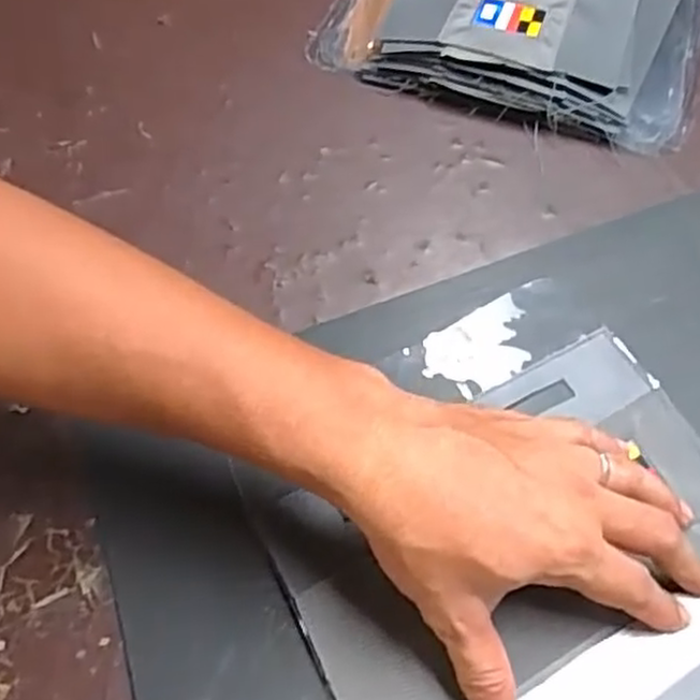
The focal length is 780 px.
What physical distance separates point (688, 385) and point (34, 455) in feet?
1.153

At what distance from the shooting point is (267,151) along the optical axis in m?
0.520

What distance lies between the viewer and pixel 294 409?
309 millimetres

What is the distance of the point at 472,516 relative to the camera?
31.0cm

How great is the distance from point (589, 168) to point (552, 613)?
0.287m

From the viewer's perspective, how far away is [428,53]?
524mm

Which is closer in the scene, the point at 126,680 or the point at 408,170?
the point at 126,680

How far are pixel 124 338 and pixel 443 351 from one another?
0.190 metres

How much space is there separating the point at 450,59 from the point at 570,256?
0.552 ft

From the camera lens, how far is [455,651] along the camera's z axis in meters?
0.331

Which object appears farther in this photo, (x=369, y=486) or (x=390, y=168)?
(x=390, y=168)

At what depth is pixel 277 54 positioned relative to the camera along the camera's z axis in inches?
22.52

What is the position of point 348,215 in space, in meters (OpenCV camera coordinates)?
(0.000, -0.088, 0.493)

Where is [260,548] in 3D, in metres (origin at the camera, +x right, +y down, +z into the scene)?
(-0.041, 0.093, 0.392)

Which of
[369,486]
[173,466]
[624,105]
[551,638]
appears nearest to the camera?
[369,486]

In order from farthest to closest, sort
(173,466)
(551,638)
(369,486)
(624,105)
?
(624,105)
(173,466)
(551,638)
(369,486)

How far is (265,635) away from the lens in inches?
14.75

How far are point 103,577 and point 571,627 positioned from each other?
0.222 meters

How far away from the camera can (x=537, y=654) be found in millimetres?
362

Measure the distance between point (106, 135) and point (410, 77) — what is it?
8.42 inches

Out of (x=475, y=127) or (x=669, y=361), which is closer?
(x=669, y=361)

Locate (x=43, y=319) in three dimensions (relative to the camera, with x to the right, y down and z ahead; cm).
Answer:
(-11.5, -1.3, 31.0)

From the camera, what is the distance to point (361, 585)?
377mm
